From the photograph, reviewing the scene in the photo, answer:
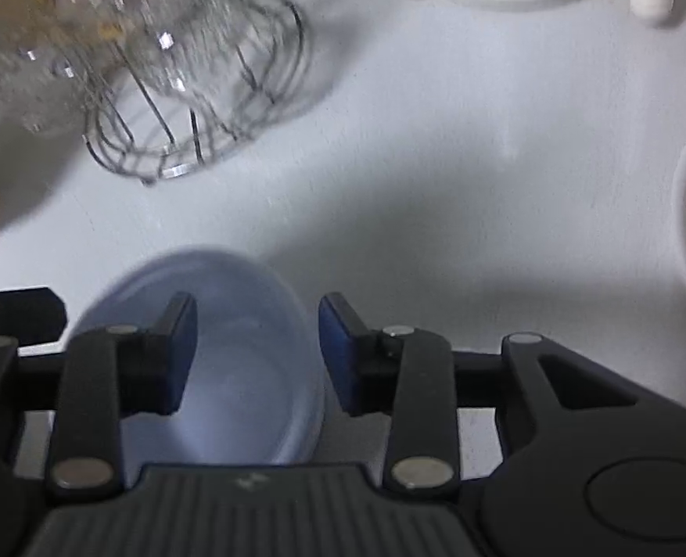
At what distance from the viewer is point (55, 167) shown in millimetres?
372

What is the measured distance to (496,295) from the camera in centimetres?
24.4

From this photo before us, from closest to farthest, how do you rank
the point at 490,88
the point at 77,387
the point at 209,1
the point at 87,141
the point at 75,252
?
the point at 77,387 → the point at 209,1 → the point at 490,88 → the point at 75,252 → the point at 87,141

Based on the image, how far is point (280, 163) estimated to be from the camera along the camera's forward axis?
1.017ft

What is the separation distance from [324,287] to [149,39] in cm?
15.0

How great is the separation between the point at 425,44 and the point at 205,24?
130 mm

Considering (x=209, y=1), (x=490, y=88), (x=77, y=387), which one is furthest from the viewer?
(x=490, y=88)

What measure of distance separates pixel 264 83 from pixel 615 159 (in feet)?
0.675

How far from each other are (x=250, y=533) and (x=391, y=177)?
0.245 m

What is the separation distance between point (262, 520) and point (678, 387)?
0.207m

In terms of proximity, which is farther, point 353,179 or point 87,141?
point 87,141

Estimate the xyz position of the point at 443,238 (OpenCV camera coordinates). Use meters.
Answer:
(0.046, -0.017, 0.262)

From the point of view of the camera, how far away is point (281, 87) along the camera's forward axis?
1.085 feet

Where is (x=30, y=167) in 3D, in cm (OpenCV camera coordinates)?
(-23.4, -7.8, 38.3)

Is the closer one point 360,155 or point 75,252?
point 360,155

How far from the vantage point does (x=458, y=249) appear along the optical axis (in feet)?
0.845

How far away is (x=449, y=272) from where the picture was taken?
0.835ft

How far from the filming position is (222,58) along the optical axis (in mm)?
264

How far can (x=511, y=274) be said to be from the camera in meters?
0.245

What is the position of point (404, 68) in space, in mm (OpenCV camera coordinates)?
(36, -116, 309)

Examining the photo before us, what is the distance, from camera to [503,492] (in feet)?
0.196

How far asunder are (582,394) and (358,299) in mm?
182

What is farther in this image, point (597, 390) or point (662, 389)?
point (662, 389)
